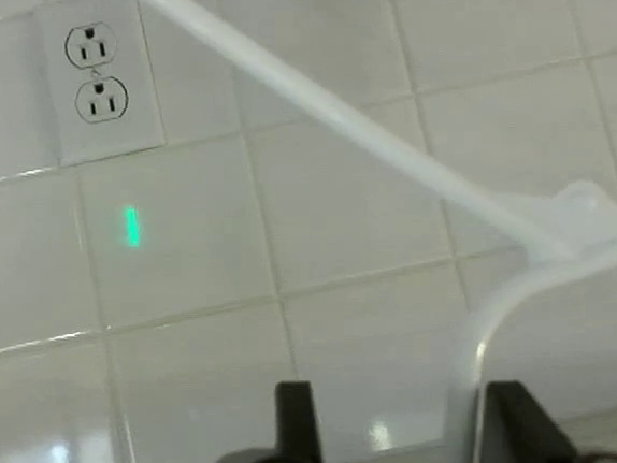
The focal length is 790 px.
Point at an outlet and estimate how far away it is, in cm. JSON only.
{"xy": [98, 74], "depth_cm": 55.3}
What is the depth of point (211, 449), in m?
0.516
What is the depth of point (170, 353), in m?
0.525
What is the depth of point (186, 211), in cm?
53.8
